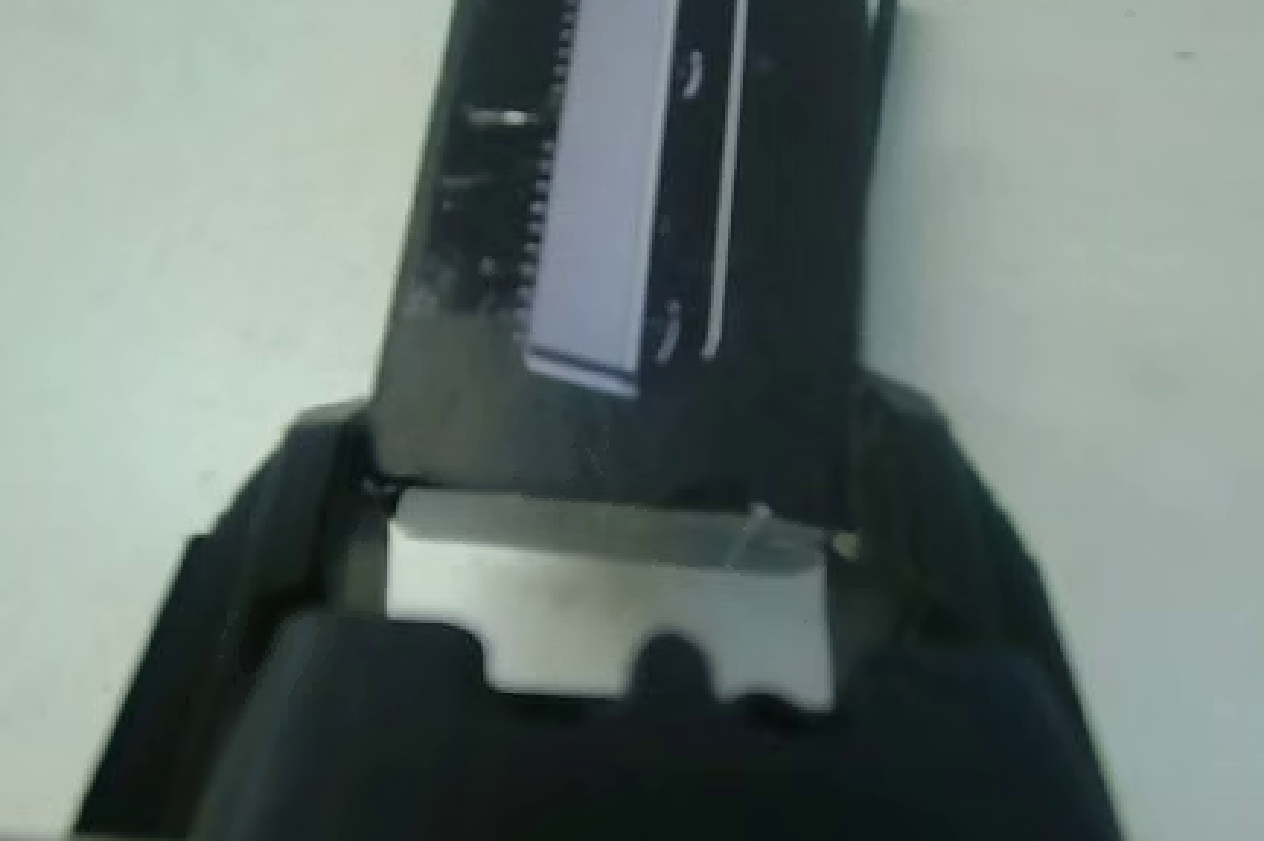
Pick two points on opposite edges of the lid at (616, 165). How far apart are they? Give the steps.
Real size ≈ 5.4 cm
Edges: (425, 153), (864, 181)
Apparent size = sqrt((864 - 425)^2 + (181 - 153)^2) = 440 px
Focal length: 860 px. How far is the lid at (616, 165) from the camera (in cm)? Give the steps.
Depth = focal length * real size / apparent size = 860 * 5.4 / 440 = 10.6 cm
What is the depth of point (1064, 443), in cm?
14.5
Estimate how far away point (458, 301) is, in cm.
10.0
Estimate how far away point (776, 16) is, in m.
0.110
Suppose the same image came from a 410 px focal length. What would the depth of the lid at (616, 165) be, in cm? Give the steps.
Depth = focal length * real size / apparent size = 410 * 5.4 / 440 = 5.0 cm
